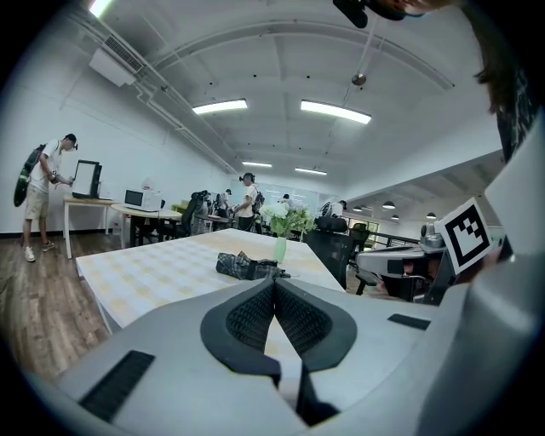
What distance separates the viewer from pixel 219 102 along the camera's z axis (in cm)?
192.1

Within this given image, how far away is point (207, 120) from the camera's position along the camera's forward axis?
3.568 meters

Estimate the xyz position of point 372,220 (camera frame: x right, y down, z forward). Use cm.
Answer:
(474.2, 16.0, 524.7)

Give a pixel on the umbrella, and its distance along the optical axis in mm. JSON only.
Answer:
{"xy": [248, 266], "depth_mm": 396}

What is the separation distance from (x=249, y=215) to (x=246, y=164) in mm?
4699

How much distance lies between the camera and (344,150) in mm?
4429

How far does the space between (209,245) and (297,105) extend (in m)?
3.895

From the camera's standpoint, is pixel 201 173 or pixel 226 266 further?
pixel 201 173

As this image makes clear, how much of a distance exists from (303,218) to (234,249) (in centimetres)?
41.4

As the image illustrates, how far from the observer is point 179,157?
11.225 feet

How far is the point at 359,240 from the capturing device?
273.1cm

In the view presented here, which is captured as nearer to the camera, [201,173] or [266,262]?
[266,262]

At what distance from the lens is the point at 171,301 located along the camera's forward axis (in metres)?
0.216

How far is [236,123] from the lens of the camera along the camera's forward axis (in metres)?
3.860

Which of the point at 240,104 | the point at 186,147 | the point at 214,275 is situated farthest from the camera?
the point at 186,147

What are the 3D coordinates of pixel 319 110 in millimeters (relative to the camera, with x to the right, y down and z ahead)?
(845, -1932, 1848)

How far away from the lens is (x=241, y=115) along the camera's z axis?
11.115ft

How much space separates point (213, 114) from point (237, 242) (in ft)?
15.291
